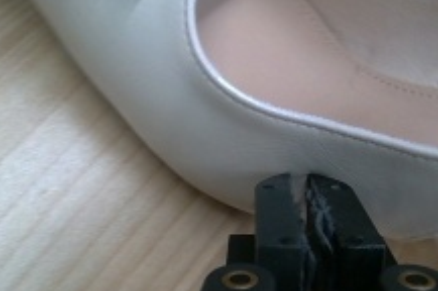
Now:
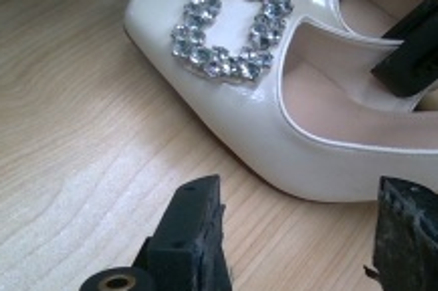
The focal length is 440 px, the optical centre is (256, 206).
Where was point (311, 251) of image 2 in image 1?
hidden
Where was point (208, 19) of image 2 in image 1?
out of view
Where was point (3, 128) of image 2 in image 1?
out of view
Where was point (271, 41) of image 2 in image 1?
out of view
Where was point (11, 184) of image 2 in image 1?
out of view
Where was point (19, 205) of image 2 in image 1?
out of view
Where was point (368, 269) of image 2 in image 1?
out of view
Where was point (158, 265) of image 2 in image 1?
on the gripper
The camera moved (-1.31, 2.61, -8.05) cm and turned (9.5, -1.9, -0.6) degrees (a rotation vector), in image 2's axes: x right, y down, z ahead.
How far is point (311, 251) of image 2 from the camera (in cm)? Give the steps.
Match in image 1: hidden, so can't triangulate
Estimated depth ≈ 20.4 cm
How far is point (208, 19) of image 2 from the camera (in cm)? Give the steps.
Match in image 1: out of view, so can't triangulate
Estimated depth ≈ 17.9 cm
